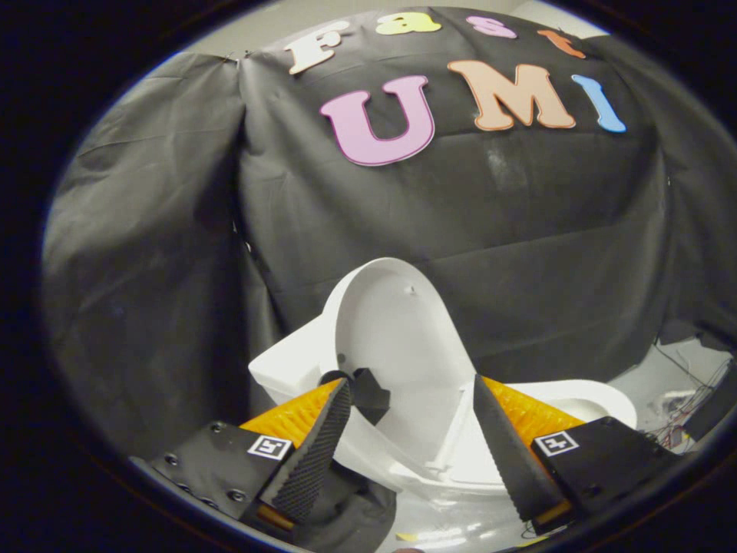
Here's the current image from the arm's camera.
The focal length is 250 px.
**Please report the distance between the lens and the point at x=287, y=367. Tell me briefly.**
Maybe 27.4 centimeters.

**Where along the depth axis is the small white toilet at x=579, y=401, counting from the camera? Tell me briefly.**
Somewhere near 31.0 centimeters.

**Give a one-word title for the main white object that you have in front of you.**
Toilet

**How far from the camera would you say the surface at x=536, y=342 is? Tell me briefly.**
Somewhere near 63.2 centimeters.

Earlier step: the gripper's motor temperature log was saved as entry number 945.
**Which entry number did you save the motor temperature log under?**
Entry number 945

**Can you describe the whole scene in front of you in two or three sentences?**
A white, toilet-like object with a rounded, raised part stands just beyond my two gripper fingers, which are black and orange. Behind it hangs a dark cloth backdrop with colourful letters spelling 'Fast UMI'. Some cables lie on the pale surface at the right.

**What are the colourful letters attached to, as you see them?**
The dark cloth backdrop

